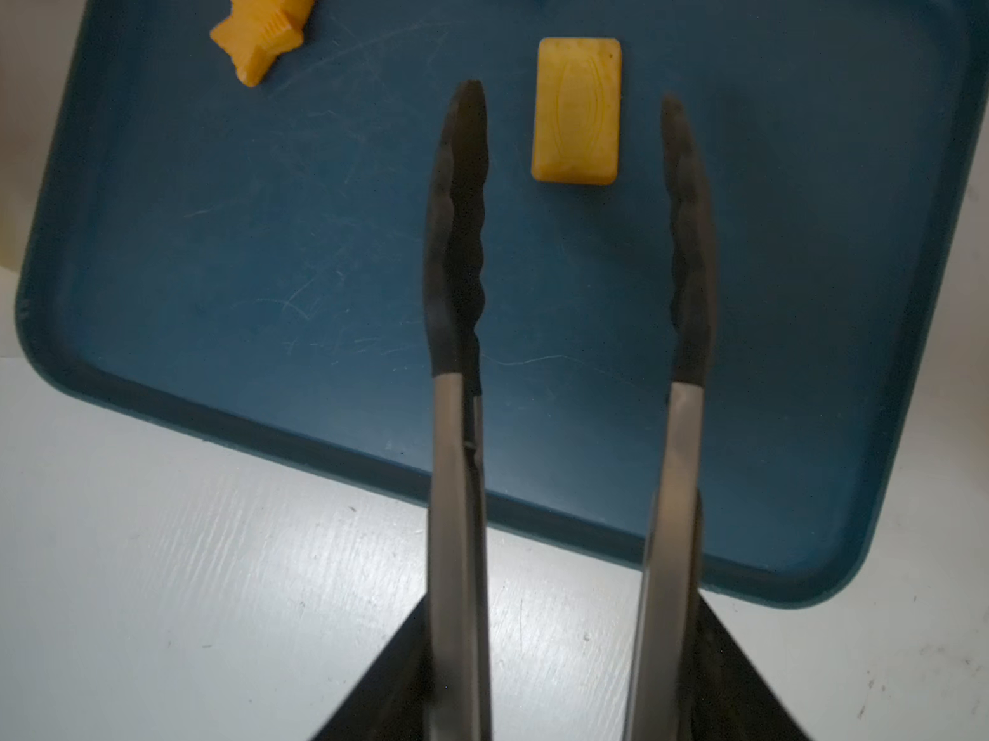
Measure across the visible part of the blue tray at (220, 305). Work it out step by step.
True span ≈ 39.8 cm
Opposite edges: (64, 100), (931, 314)
Apparent span = √((931 - 64)² + (314 - 100)²) = 893 px
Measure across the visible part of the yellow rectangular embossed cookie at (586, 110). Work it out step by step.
True span ≈ 3.6 cm
Opposite edges: (535, 109), (619, 112)
Apparent span = √((619 - 535)² + (112 - 109)²) = 84 px
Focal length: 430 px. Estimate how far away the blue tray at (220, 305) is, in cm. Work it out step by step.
Distance from the camera = focal length × true span / apparent span = 430 × 39.8 / 893 = 19.2 cm
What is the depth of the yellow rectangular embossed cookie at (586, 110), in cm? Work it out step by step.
Distance from the camera = focal length × true span / apparent span = 430 × 3.6 / 84 = 18.4 cm
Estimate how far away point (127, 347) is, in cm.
19.2
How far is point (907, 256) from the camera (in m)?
0.19
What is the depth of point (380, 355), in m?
0.19
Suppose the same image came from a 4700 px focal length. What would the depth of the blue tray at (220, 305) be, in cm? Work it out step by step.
Distance from the camera = focal length × true span / apparent span = 4700 × 39.8 / 893 = 209.5 cm
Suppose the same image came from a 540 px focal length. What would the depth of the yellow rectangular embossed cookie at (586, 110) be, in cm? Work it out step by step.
Distance from the camera = focal length × true span / apparent span = 540 × 3.6 / 84 = 23.1 cm
